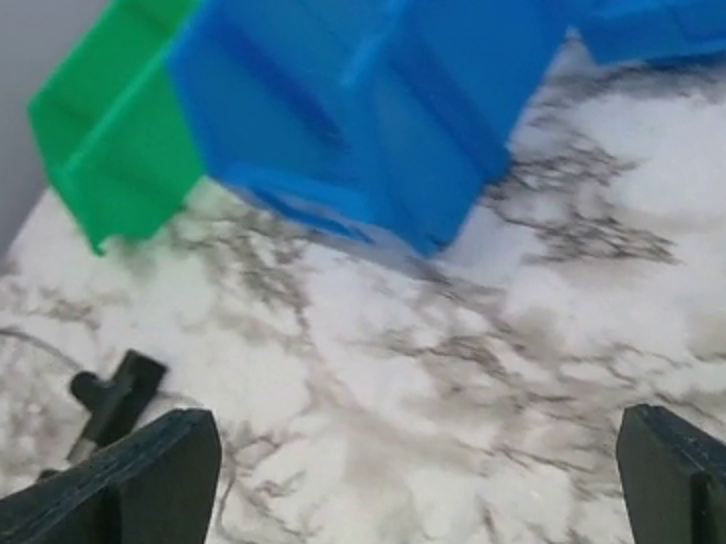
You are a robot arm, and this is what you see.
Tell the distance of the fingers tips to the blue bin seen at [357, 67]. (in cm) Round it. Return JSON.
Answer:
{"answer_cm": 21}
